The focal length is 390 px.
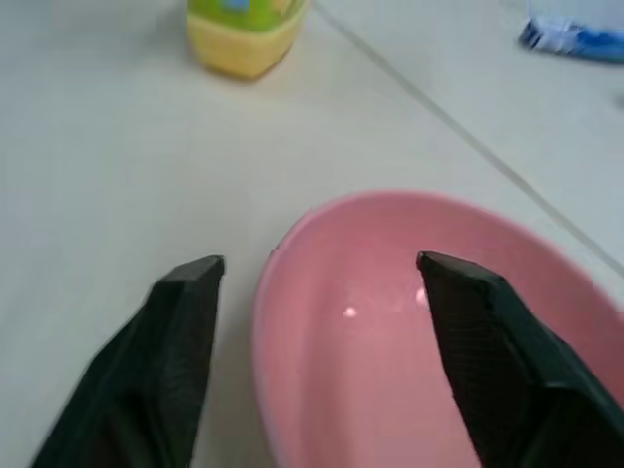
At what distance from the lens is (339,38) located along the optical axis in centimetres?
36.3

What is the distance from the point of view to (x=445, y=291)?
8.7 cm

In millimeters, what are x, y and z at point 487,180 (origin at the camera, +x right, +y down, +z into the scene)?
(128, -38, 273)

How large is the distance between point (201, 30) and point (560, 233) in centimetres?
26.5

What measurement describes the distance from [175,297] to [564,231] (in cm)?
26.6

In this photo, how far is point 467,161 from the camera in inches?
11.14

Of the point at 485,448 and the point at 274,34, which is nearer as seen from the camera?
the point at 485,448

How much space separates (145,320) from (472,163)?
0.889 ft

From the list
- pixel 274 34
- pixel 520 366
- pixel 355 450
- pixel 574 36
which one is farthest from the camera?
pixel 574 36

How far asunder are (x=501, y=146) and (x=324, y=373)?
24.6cm

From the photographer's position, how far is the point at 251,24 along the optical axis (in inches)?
9.31

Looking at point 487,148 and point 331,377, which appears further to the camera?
point 487,148

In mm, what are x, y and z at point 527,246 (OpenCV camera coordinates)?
(93, 5, 161)

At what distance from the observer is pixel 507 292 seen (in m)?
0.07

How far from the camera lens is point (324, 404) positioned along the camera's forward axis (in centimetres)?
14.2

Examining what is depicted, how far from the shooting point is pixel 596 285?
0.15 m

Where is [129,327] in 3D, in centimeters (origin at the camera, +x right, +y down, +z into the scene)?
(-3.1, 1.6, 6.6)

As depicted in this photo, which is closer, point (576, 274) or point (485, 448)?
point (485, 448)

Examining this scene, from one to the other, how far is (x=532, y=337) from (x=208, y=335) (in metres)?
0.06

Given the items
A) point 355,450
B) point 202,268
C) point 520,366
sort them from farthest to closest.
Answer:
point 355,450, point 202,268, point 520,366

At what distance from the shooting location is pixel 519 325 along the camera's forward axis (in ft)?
0.21

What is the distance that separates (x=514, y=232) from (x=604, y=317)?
0.05m

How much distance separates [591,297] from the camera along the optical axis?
0.15 meters
